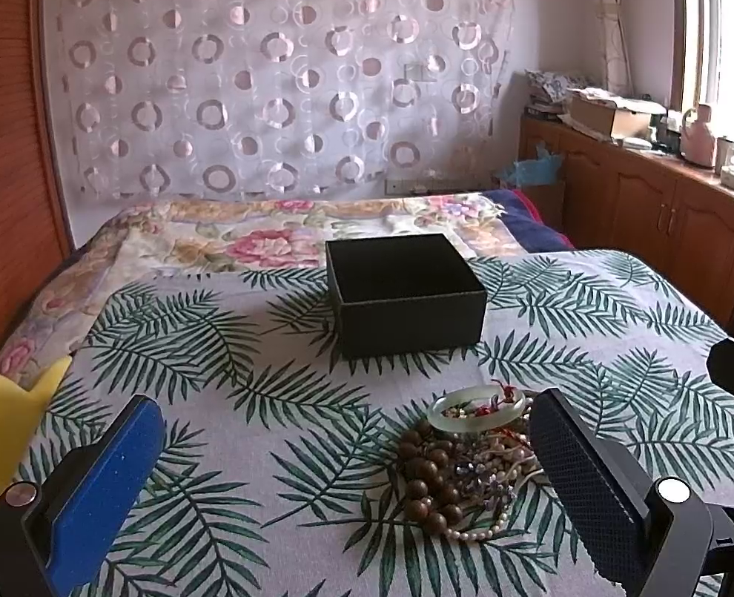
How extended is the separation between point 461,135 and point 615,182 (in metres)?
0.864

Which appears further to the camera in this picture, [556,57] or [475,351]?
[556,57]

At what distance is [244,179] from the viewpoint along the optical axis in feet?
6.951

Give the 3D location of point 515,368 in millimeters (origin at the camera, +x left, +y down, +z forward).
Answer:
(-128, 62, 377)

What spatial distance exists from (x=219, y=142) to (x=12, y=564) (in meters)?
2.204

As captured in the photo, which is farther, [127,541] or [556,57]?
[556,57]

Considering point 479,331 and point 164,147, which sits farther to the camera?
point 164,147

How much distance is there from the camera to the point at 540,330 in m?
0.426

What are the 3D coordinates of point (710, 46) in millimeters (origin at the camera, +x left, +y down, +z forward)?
(-1586, -1098, 1387)

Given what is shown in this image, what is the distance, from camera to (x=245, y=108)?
6.410 ft

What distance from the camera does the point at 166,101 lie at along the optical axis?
1.850m

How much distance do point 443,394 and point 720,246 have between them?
1.346m

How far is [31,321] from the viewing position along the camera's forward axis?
0.788 metres

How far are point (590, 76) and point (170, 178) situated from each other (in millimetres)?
2220

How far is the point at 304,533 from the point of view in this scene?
246 millimetres

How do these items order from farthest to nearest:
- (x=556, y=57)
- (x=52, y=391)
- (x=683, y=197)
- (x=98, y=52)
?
(x=556, y=57)
(x=98, y=52)
(x=683, y=197)
(x=52, y=391)

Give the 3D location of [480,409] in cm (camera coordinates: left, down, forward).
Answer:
(-7.9, 7.7, 30.5)

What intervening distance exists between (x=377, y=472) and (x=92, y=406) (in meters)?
0.235

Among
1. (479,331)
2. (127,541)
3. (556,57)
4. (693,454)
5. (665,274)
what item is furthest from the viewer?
(556,57)

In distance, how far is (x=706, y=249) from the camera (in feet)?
3.925

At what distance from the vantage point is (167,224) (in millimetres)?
1311

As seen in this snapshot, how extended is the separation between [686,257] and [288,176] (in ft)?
5.868

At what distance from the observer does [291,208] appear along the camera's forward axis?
1493 millimetres
